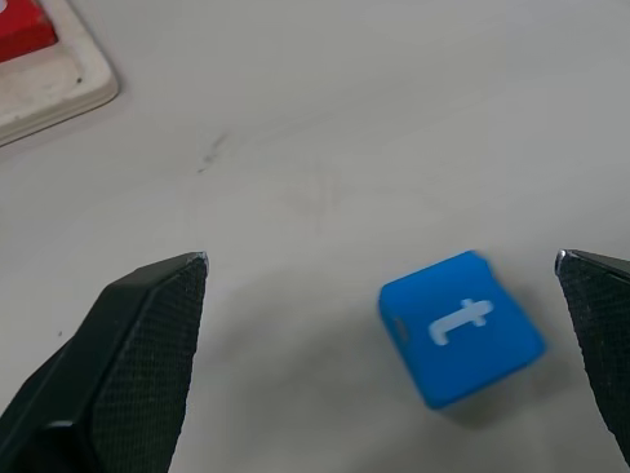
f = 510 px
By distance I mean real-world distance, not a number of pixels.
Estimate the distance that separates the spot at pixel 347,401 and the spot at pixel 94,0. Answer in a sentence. The spot at pixel 347,401 and the spot at pixel 94,0 sit about 7.1 inches from each other.
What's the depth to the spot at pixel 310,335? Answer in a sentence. The spot at pixel 310,335 is at a depth of 4.9 inches.
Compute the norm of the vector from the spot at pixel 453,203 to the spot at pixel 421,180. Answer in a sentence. The distance from the spot at pixel 453,203 to the spot at pixel 421,180 is 0.5 inches.
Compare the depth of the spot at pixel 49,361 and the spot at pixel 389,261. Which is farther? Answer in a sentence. Of the spot at pixel 49,361 and the spot at pixel 389,261, the one sitting further away is the spot at pixel 389,261.
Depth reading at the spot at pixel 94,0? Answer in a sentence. The image puts the spot at pixel 94,0 at a depth of 7.8 inches.
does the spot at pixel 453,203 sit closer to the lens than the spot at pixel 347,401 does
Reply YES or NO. NO
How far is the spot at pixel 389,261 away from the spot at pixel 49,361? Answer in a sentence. The Euclidean distance from the spot at pixel 389,261 to the spot at pixel 49,361 measures 3.5 inches.
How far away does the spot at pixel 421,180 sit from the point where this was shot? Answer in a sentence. The camera sees the spot at pixel 421,180 at a depth of 5.9 inches.
